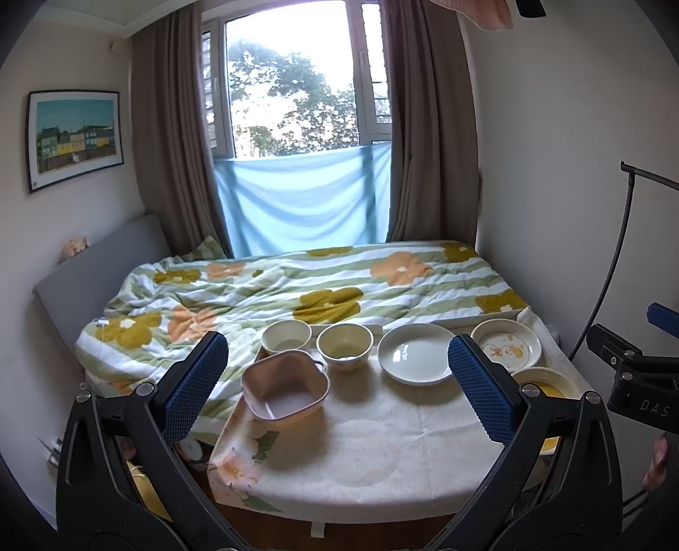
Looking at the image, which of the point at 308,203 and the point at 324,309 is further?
the point at 308,203

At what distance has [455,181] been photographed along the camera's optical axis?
1.38 m

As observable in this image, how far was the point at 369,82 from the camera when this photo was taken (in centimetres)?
135.5

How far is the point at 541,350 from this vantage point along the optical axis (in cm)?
40.8

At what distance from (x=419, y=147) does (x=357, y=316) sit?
1.00 m

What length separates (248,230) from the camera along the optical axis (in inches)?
66.59

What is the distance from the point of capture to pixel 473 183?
4.403ft

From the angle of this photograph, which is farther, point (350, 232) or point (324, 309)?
point (350, 232)

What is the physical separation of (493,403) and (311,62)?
1.81m

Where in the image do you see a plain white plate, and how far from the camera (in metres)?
[418, 354], 0.501 metres

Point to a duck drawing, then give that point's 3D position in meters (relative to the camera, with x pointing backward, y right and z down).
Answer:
[509,349], at (-0.461, 0.367, 0.194)

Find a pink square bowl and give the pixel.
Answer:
[285,390]

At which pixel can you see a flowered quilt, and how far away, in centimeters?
[297, 288], 114.7 centimeters

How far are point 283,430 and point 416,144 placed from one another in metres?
1.42

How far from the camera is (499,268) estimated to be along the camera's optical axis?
1227 mm

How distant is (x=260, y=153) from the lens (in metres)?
1.53

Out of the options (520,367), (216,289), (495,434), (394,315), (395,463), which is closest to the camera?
(495,434)

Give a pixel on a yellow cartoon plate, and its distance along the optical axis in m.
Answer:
[548, 384], 0.341 m

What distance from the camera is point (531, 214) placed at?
0.91 m

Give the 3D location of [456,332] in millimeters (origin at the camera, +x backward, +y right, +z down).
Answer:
(-536, 261, 164)

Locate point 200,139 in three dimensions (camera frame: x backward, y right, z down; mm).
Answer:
(-1313, -864, -743)

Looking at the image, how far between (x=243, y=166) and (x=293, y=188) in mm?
367
